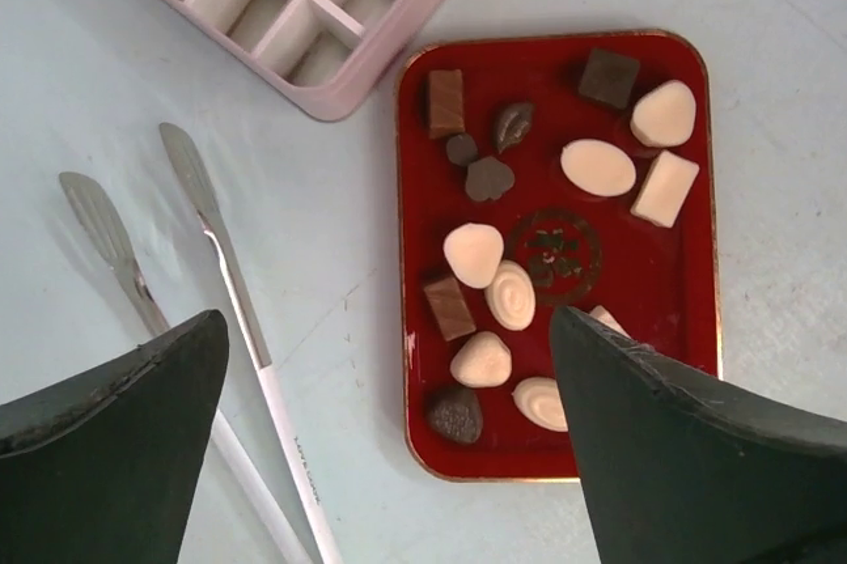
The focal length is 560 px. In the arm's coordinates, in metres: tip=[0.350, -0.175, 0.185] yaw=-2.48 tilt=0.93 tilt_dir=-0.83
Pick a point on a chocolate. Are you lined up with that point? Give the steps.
Chocolate: pixel (511, 293)
Going straight down, the gripper lands at: (419, 294)
Offset right in the picture ≈ 0.050 m
Offset up in the picture ≈ 0.001 m
Picture right, in the arm's axes = (cos(yaw), sin(yaw)) = (cos(-2.48), sin(-2.48)) = (-0.789, -0.614)
Picture up, in the arm's axes = (-sin(yaw), cos(yaw)) = (0.614, -0.789)
Move = offset right × picture right + offset up × picture up = 0.050 × (-0.789, -0.614) + 0.001 × (0.614, -0.789) = (-0.039, -0.031) m
Target = tip + move = (0.350, -0.175) + (-0.039, -0.031) = (0.311, -0.206) m
Distance to move = √((-0.039)² + (-0.031)²) = 0.050 m
Lined up (within 0.02 m)? 0.050 ≥ 0.02, so no
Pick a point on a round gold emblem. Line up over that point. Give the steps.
Round gold emblem: pixel (554, 250)
Going straight down, the gripper lands at: (419, 294)
Offset right in the picture ≈ 0.077 m
Offset up in the picture ≈ 0.025 m
Picture right, in the arm's axes = (cos(yaw), sin(yaw)) = (cos(-2.48), sin(-2.48)) = (-0.789, -0.614)
Picture up, in the arm's axes = (-sin(yaw), cos(yaw)) = (0.614, -0.789)
Move = offset right × picture right + offset up × picture up = 0.077 × (-0.789, -0.614) + 0.025 × (0.614, -0.789) = (-0.045, -0.067) m
Target = tip + move = (0.350, -0.175) + (-0.045, -0.067) = (0.305, -0.242) m
Distance to move = √((-0.045)² + (-0.067)²) = 0.081 m
Lined up before moving (within 0.02 m)? 0.081 ≥ 0.02, so no
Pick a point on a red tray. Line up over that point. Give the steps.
Red tray: pixel (673, 276)
Going straight down, the gripper lands at: (419, 294)
Offset right in the picture ≈ 0.143 m
Offset up in the picture ≈ 0.011 m
Picture right, in the arm's axes = (cos(yaw), sin(yaw)) = (cos(-2.48), sin(-2.48)) = (-0.789, -0.614)
Picture up, in the arm's axes = (-sin(yaw), cos(yaw)) = (0.614, -0.789)
Move = offset right × picture right + offset up × picture up = 0.143 × (-0.789, -0.614) + 0.011 × (0.614, -0.789) = (-0.106, -0.096) m
Target = tip + move = (0.350, -0.175) + (-0.106, -0.096) = (0.244, -0.271) m
Distance to move = √((-0.106)² + (-0.096)²) = 0.143 m
Lined up before moving (within 0.02 m)? 0.143 ≥ 0.02, so no
